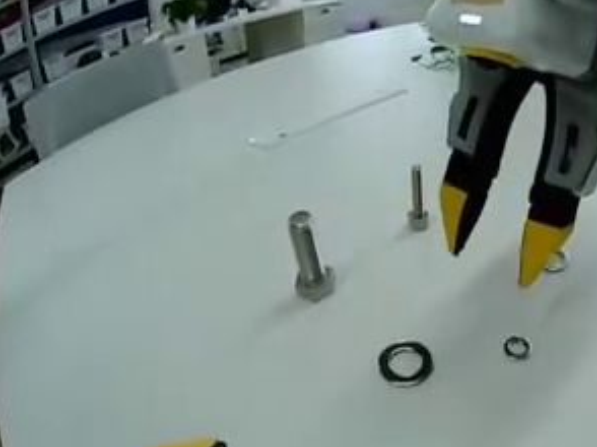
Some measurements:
* **distant one of pixel (579, 425), pixel (528, 9):** pixel (579, 425)
* **distant one of pixel (427, 244), pixel (482, 9):** pixel (427, 244)
* **distant one of pixel (155, 283), pixel (295, 157):** pixel (295, 157)
* **pixel (461, 92) distance to camera (centimetres):** 22.7
* **direct distance pixel (295, 157)–pixel (482, 9) (centimetres):** 41.9
* **direct distance pixel (427, 244)–pixel (528, 9) (centimetres):** 24.6
